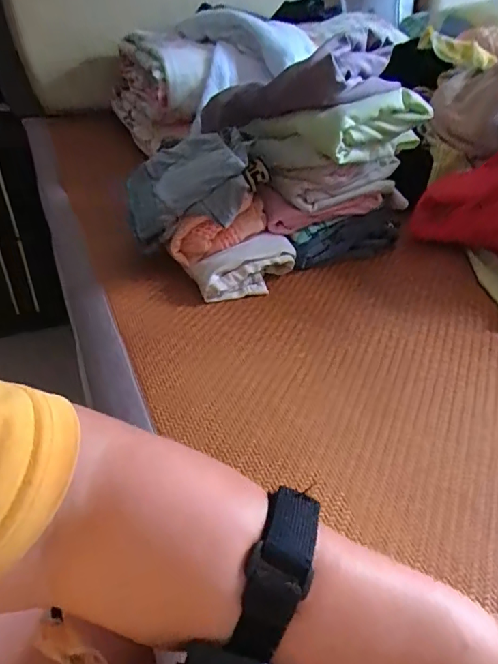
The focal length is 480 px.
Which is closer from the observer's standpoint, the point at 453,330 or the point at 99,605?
the point at 99,605

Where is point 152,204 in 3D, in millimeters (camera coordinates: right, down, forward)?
(-113, -149, 562)

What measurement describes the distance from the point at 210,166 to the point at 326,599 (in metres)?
0.48

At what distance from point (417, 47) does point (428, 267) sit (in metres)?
0.50

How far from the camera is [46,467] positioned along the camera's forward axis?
183 millimetres

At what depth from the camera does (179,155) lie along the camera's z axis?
0.61 metres

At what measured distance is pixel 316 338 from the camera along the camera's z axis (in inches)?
19.97

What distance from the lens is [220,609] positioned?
0.627ft

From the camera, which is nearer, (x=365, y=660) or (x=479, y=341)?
(x=365, y=660)

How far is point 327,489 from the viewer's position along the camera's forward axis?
14.34 inches

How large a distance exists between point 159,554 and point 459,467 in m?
0.29

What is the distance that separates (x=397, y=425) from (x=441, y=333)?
5.77 inches

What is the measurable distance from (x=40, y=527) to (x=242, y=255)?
1.369 ft

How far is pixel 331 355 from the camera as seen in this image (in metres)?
0.49

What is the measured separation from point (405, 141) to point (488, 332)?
26.3cm

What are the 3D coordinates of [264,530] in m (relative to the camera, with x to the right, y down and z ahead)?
(0.006, 0.084, 0.204)

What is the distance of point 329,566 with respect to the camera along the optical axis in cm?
20.2

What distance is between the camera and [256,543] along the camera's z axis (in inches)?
7.81

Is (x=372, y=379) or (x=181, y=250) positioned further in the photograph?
(x=181, y=250)

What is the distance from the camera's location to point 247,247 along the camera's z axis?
57.7 cm

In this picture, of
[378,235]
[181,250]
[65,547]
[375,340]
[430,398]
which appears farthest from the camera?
[378,235]

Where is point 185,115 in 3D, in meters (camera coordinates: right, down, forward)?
(-0.105, -0.356, 0.791)

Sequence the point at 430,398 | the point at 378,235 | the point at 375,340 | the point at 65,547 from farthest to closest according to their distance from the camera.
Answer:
the point at 378,235 → the point at 375,340 → the point at 430,398 → the point at 65,547
